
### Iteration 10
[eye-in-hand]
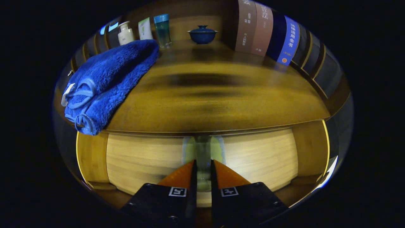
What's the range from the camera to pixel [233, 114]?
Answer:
9 cm
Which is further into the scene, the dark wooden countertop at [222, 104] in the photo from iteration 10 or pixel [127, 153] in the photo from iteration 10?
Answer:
pixel [127, 153] in the photo from iteration 10

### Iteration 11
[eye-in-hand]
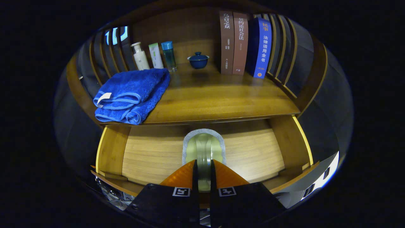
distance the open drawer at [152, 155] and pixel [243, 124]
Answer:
28 cm
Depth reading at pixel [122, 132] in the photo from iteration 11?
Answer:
25 cm
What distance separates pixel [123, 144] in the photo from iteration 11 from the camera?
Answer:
25 cm
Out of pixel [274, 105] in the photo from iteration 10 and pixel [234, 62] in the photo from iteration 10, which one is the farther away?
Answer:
pixel [234, 62] in the photo from iteration 10
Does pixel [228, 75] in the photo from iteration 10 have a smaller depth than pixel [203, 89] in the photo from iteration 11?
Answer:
yes
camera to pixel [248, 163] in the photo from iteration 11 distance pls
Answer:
22 cm
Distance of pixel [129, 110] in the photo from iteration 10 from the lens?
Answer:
9 cm
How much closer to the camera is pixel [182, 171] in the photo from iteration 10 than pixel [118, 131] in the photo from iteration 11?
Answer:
12 cm
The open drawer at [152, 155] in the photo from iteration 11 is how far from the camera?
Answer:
25 cm
